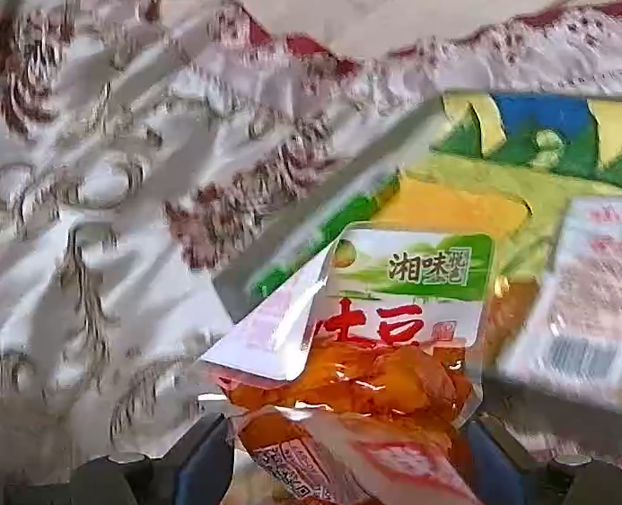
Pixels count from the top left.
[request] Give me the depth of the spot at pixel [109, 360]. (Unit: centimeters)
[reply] 37.2
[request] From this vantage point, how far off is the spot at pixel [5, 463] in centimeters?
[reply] 31.1
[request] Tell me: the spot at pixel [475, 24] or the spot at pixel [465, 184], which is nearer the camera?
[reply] spot at pixel [465, 184]
